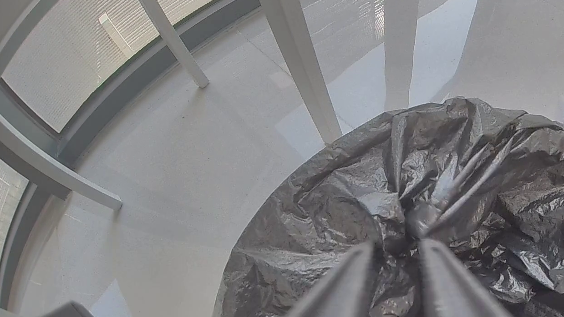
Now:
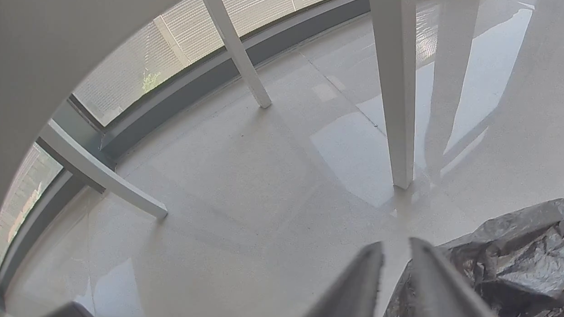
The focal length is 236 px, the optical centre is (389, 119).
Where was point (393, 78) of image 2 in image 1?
[284, 25]
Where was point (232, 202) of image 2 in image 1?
[178, 183]
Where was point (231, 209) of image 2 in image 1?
[178, 190]
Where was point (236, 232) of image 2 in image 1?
[184, 210]
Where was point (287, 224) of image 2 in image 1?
[229, 195]
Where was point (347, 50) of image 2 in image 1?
hidden
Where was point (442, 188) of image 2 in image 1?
hidden
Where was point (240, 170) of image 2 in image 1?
[184, 151]
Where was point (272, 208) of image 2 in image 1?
[215, 182]
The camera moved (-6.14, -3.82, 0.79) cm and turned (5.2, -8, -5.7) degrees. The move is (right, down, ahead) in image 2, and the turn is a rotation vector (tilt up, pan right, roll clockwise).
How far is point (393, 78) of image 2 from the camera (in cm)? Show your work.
In image 1: (284, 25)
Lens distortion: too large to triangulate
Depth by eye ≈ 20.3 cm
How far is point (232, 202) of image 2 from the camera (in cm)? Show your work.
In image 1: (178, 183)
Lens distortion: too large to triangulate
Depth by eye ≈ 36.5 cm
